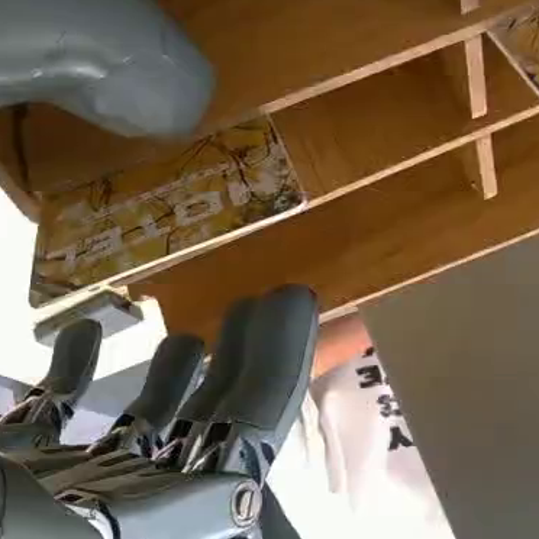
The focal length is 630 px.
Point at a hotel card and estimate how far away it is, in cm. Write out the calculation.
Pixel: (167, 209)
Edges: (35, 258), (289, 164)
Apparent span = √((289 - 35)² + (258 - 164)²) = 271 px
True span ≈ 5.4 cm
Distance from the camera = focal length · true span / apparent span = 630 · 5.4 / 271 = 12.6 cm
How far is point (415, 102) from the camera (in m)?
0.154
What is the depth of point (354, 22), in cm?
13.3
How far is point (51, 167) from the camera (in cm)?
14.2
